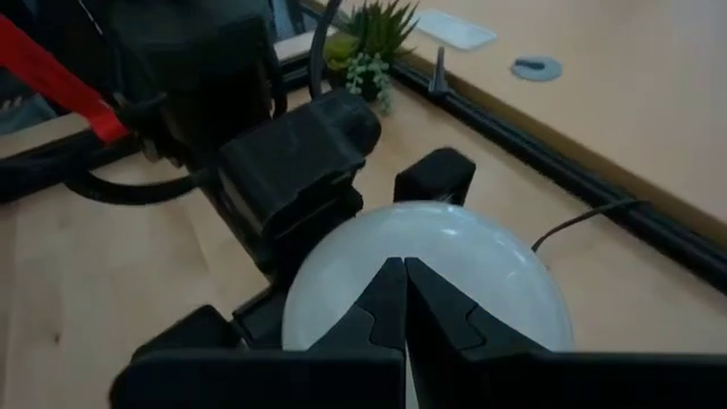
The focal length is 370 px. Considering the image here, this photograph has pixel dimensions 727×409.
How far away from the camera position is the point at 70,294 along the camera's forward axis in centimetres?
34.7

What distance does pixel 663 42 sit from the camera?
1.837 feet

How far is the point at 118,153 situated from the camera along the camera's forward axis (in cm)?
48.1

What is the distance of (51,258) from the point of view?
1.245ft

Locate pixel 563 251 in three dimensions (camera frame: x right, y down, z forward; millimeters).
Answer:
(176, 42, 329)

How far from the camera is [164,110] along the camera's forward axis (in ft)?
0.548

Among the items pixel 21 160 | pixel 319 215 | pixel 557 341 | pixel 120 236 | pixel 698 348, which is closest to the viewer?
pixel 557 341

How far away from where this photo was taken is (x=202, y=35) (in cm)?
15.0

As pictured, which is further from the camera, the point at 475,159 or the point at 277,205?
the point at 475,159

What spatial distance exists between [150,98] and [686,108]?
0.569 m

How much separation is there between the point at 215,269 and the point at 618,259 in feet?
1.201

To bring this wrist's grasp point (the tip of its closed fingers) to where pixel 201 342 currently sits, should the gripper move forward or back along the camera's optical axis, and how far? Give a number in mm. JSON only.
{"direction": "forward", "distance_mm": 40}

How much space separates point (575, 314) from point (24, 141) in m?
0.726

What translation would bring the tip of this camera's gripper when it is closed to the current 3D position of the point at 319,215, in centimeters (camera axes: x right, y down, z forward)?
(-3.2, -1.4, 5.4)

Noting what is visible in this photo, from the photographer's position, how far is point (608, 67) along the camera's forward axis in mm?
527

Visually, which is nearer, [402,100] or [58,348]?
[58,348]

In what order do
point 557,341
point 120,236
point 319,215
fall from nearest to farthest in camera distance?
point 557,341, point 319,215, point 120,236

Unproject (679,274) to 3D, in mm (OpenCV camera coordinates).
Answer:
(261, 58, 304)

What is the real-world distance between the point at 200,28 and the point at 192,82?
0.022 m

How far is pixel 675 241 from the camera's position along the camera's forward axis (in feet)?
1.009

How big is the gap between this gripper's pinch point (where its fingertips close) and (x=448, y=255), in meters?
0.025

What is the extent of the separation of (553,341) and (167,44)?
17.6 centimetres

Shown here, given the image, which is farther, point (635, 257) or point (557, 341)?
point (635, 257)

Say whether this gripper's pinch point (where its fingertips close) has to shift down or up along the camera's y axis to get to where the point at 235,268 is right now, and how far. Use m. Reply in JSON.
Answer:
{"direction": "down", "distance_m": 0.042}

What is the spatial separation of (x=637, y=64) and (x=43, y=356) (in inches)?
30.31

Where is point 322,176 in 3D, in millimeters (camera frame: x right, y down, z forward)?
(-18, -11, 143)

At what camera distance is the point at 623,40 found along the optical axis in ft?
1.892
